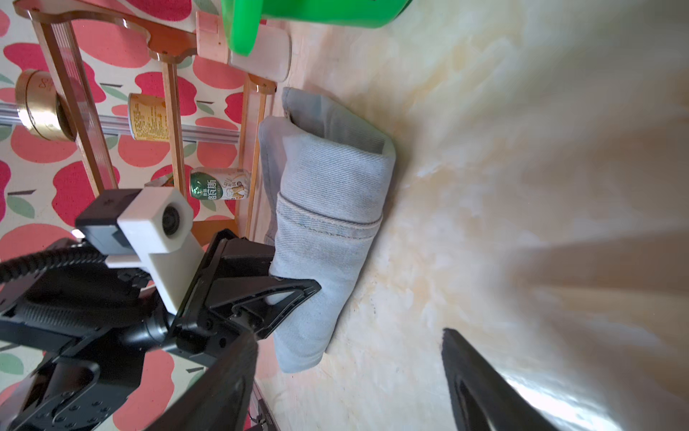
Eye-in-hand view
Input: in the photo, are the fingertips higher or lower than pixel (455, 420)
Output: Higher.
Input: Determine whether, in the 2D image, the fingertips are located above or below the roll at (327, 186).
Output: Below.
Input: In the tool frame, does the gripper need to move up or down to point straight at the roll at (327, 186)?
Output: up
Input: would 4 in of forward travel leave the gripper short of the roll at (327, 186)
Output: No.
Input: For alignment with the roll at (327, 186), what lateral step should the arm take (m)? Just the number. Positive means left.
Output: 0.011
